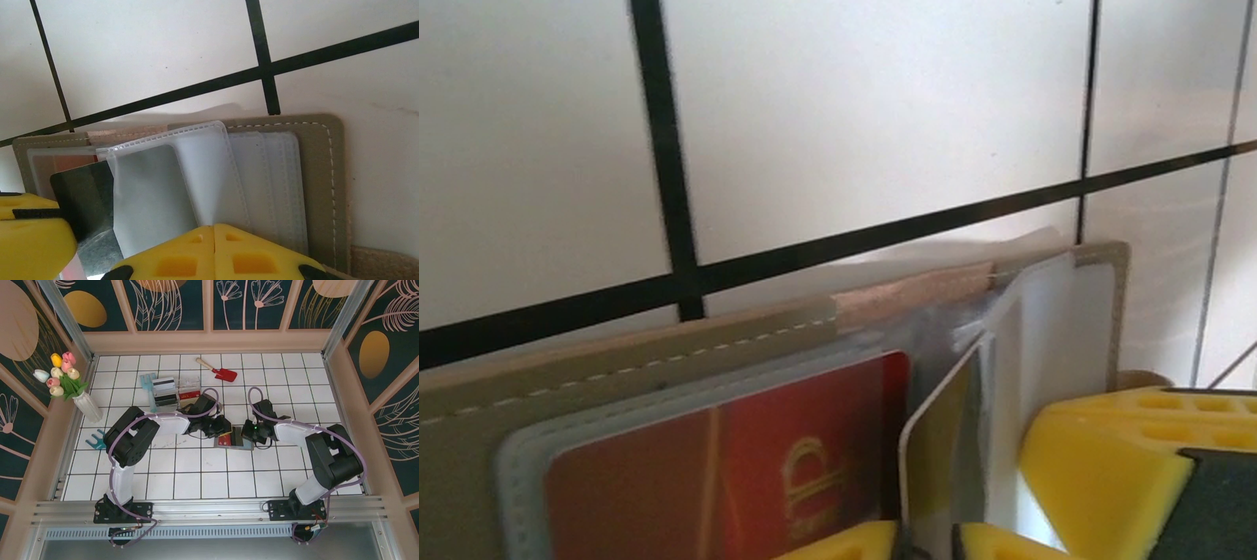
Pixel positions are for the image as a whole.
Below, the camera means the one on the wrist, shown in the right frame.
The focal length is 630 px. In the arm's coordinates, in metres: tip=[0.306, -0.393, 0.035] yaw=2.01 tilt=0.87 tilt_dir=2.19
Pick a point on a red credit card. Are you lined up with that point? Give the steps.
Red credit card: at (720, 478)
Where the gripper would land if lowered straight down: (867, 515)
Gap right in the image ≈ -0.025 m
Gap up in the image ≈ 0.018 m
Image right, in the arm's axes = (cos(yaw), sin(yaw)) = (cos(2.01), sin(2.01)) = (-0.425, 0.905)
Image up, in the arm's axes = (-sin(yaw), cos(yaw)) = (-0.905, -0.425)
Move = gap right × image right + gap up × image up = -0.025 × (-0.425, 0.905) + 0.018 × (-0.905, -0.425) = (-0.006, -0.030) m
Goal = tip + move = (0.306, -0.393) + (-0.006, -0.030) = (0.300, -0.423) m
Distance to move = √((-0.006)² + (-0.030)²) = 0.031 m
Lined up (within 0.02 m)? 0.031 ≥ 0.02, so no
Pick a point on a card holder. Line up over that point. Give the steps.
Card holder: at (656, 360)
Where the gripper would land if lowered straight down: (867, 515)
Gap right in the image ≈ -0.028 m
Gap up in the image ≈ 0.034 m
Image right, in the arm's axes = (cos(yaw), sin(yaw)) = (cos(2.01), sin(2.01)) = (-0.425, 0.905)
Image up, in the arm's axes = (-sin(yaw), cos(yaw)) = (-0.905, -0.425)
Move = gap right × image right + gap up × image up = -0.028 × (-0.425, 0.905) + 0.034 × (-0.905, -0.425) = (-0.019, -0.040) m
Goal = tip + move = (0.306, -0.393) + (-0.019, -0.040) = (0.287, -0.433) m
Distance to move = √((-0.019)² + (-0.040)²) = 0.044 m
Lined up already (within 0.02 m)? 0.044 ≥ 0.02, so no
